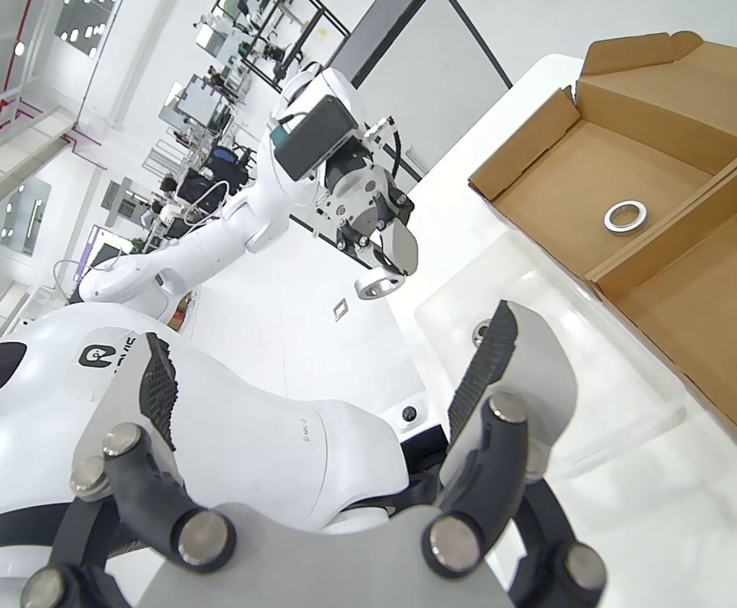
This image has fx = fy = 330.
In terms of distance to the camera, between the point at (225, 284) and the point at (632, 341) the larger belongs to the point at (225, 284).
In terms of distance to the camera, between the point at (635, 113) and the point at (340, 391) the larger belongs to the point at (340, 391).
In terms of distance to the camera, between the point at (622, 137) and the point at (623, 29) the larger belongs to the point at (623, 29).
